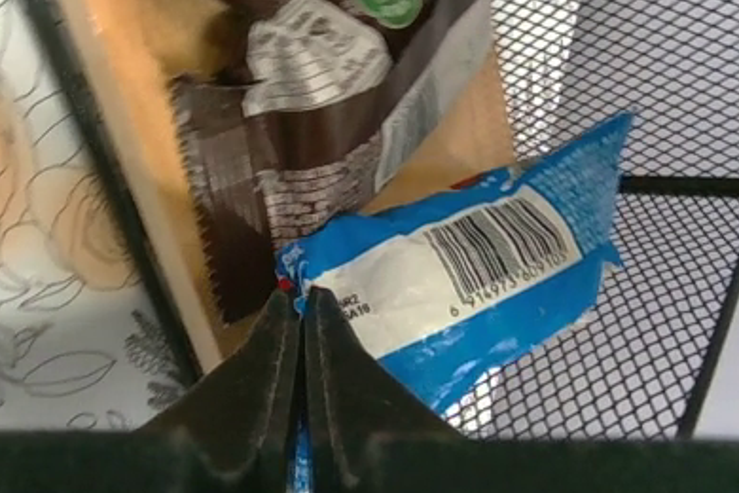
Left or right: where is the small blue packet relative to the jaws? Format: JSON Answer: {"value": "right"}
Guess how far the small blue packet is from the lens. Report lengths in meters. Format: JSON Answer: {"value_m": 0.15}
